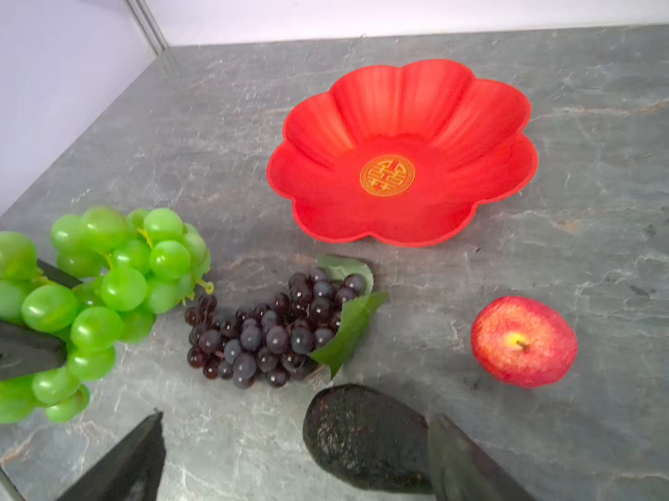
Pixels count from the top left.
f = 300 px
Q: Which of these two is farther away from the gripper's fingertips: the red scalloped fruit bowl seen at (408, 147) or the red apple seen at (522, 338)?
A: The red scalloped fruit bowl.
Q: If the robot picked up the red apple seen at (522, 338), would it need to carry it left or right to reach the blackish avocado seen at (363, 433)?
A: Left.
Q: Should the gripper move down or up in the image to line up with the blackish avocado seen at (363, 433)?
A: Down.
